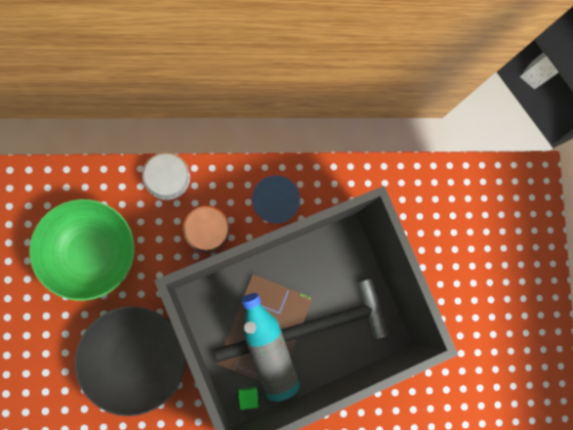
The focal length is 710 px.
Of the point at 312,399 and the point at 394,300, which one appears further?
the point at 394,300

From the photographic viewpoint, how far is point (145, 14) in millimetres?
1416

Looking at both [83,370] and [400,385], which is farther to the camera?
[400,385]

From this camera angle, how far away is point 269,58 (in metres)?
1.678

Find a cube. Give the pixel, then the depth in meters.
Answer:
(248, 398), 1.286 meters

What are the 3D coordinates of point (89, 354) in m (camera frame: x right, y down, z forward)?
(-0.350, 0.247, 1.280)

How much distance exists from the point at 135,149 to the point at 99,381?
3.321ft

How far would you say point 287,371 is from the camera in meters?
1.249

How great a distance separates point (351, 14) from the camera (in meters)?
1.436

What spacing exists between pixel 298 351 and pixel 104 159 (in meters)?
0.510

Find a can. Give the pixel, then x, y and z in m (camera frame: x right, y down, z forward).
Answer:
(206, 229), at (-0.147, 0.026, 1.320)

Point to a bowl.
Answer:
(82,249)

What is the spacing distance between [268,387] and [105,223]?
1.381 ft

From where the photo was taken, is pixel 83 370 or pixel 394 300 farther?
pixel 394 300

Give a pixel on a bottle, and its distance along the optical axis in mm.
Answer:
[269,351], 1224 mm

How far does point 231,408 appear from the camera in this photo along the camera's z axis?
1.312 meters

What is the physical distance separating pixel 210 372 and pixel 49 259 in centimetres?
35.5

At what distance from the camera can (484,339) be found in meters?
1.375

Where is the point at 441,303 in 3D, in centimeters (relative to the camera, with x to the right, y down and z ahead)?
(30.2, 17.2, 137.7)

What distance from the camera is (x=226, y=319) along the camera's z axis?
4.374 feet

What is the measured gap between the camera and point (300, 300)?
4.396 ft
